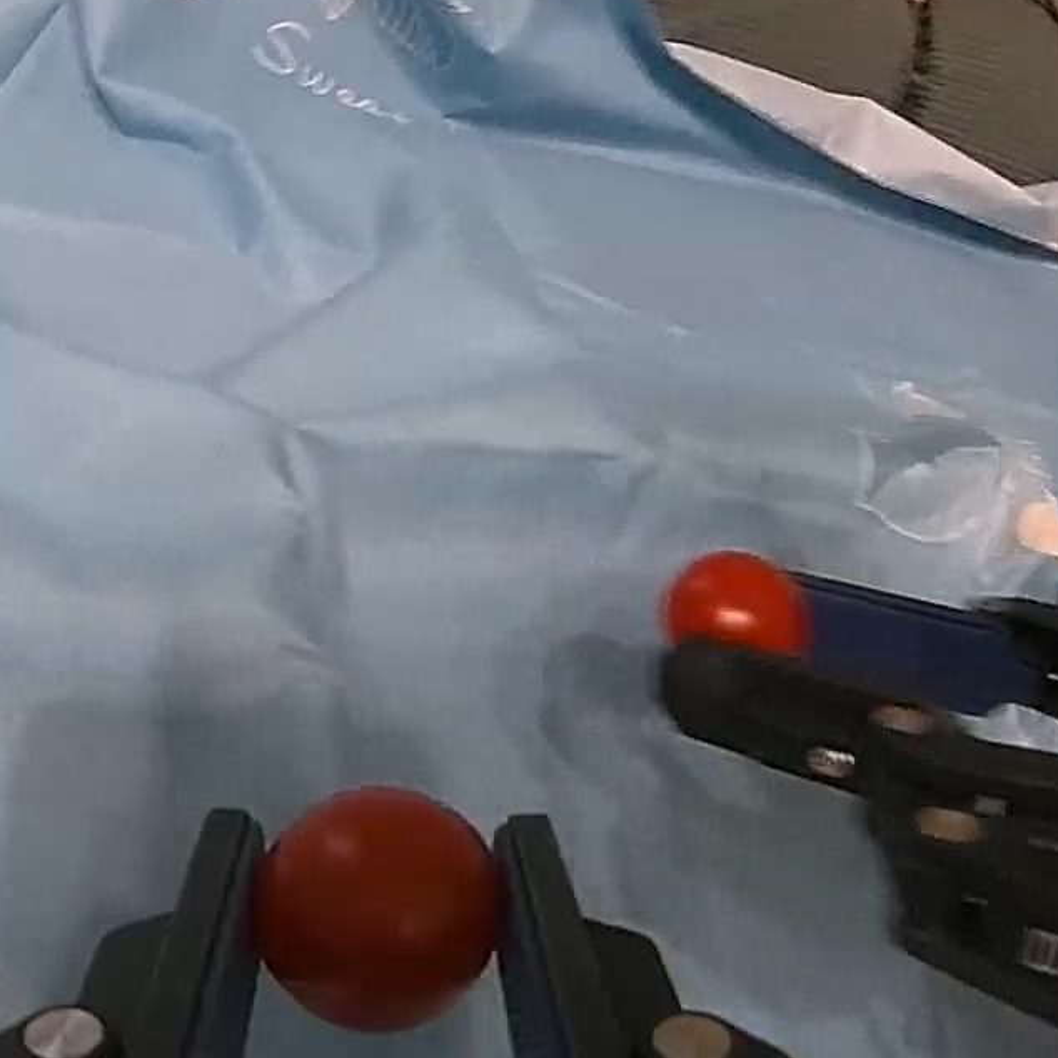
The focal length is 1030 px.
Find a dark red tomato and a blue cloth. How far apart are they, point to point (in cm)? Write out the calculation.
Dark red tomato: at (372, 915), depth ≈ 10.2 cm
Blue cloth: at (234, 357), depth ≈ 28.9 cm
Difference in the image plane ≈ 10.9 cm
Depth difference = 28.9 - 10.2 = 18.7 cm
Distance = √(difference in the image plane² + depth difference²) = √(10.9² + 18.7²) = 21.6 cm
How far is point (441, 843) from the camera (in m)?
0.11
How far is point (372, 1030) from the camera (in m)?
0.11
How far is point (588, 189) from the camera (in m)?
0.46
